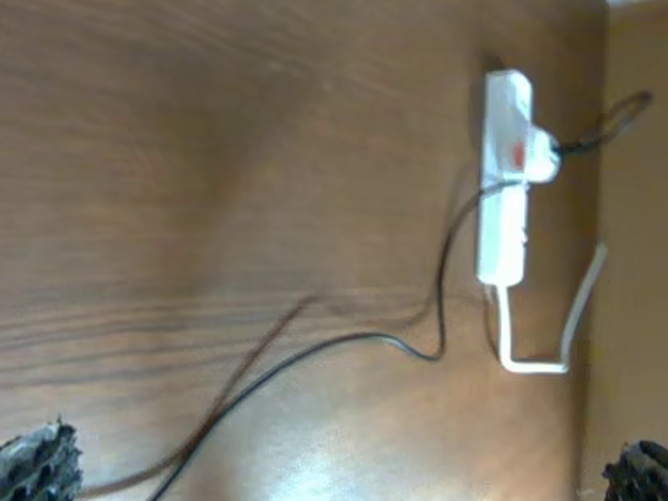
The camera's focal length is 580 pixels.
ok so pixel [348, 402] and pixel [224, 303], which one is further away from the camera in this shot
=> Pixel [348, 402].
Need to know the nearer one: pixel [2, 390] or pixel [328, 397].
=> Pixel [2, 390].
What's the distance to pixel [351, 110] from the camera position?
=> 0.406 m.
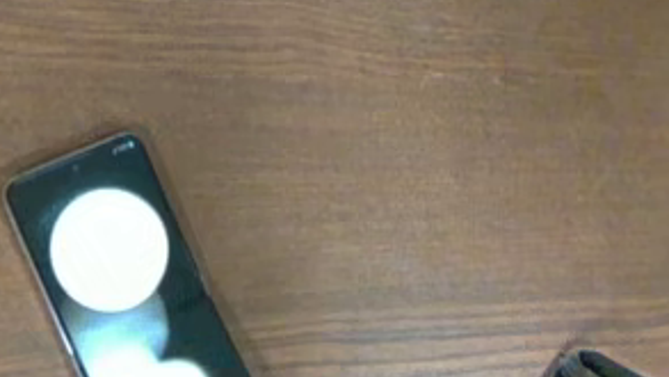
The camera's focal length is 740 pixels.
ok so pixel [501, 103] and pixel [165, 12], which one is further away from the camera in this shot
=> Pixel [501, 103].
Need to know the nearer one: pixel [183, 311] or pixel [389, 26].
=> Pixel [183, 311].
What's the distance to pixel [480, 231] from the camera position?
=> 0.461 m.
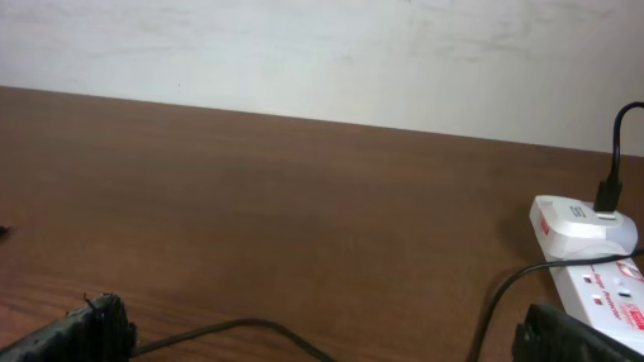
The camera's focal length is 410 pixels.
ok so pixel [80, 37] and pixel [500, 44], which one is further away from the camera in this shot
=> Pixel [80, 37].
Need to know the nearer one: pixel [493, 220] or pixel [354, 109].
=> Pixel [493, 220].
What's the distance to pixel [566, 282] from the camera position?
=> 0.324 m.
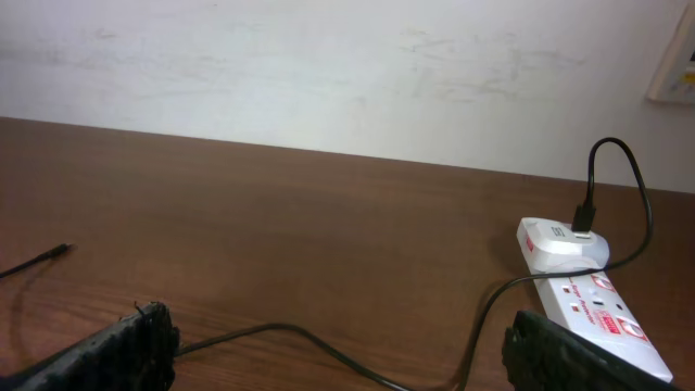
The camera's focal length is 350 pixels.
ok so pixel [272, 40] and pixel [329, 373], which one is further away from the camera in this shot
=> Pixel [272, 40].
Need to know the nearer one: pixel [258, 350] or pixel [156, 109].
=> Pixel [258, 350].
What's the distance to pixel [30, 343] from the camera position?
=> 0.275 m.
